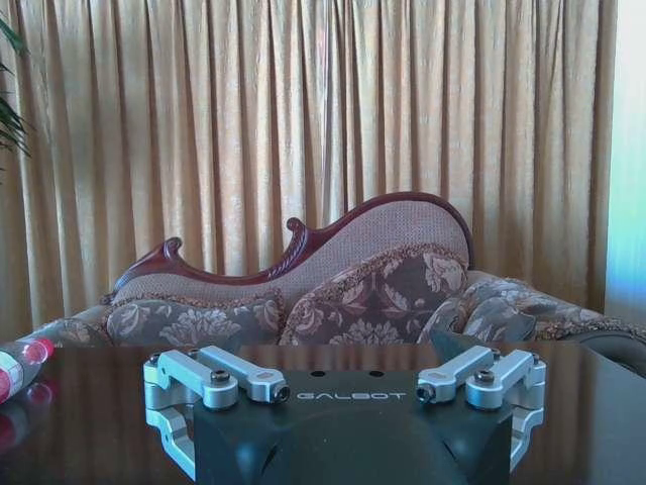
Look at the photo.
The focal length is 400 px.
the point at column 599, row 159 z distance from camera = 226.6 centimeters
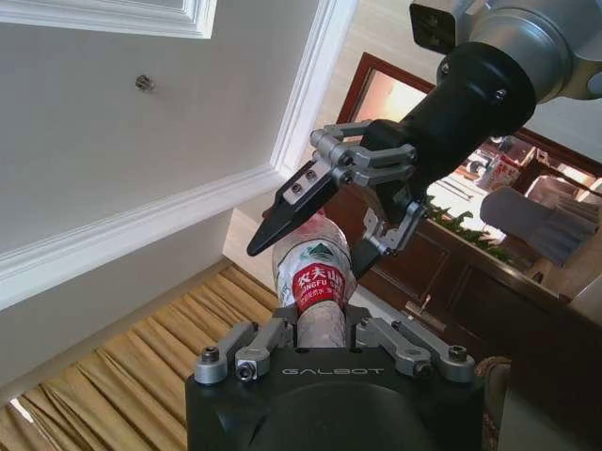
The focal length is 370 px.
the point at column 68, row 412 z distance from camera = 196.5 centimeters
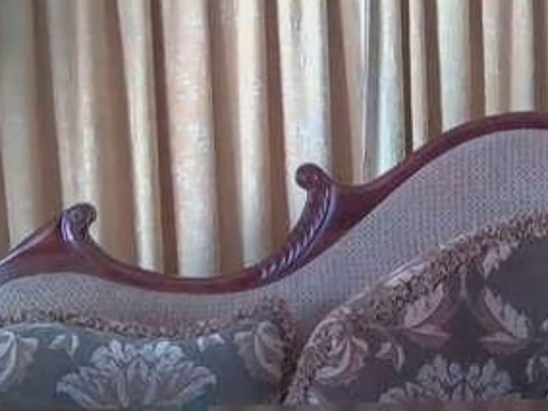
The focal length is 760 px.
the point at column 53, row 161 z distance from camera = 243.8 centimeters
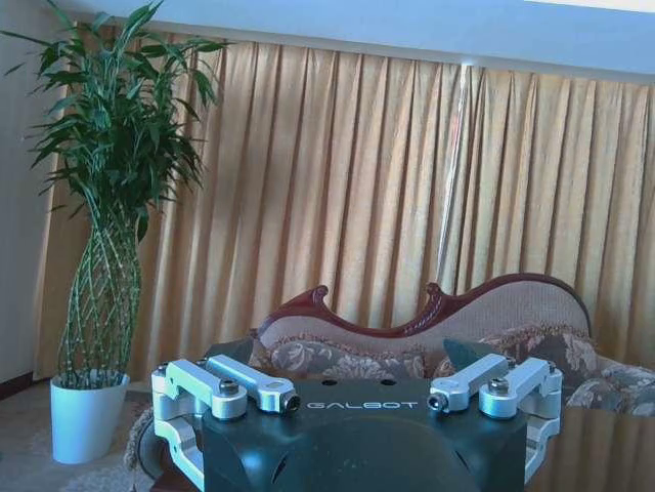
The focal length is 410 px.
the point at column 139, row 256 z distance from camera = 253.9 centimeters
